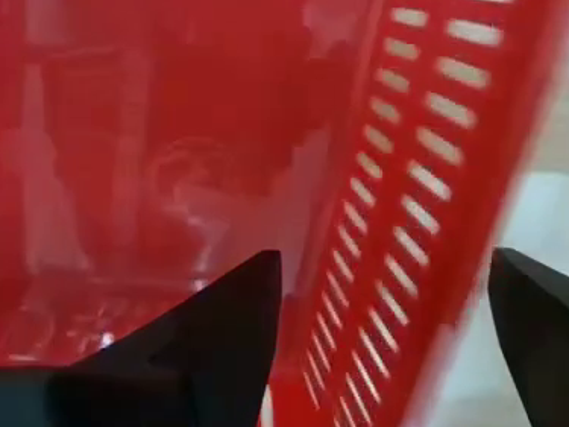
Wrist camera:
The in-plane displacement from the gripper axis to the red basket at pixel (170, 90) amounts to 5.9 centimeters left and 3.1 centimeters up.
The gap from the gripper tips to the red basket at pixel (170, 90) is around 8.3 centimeters.
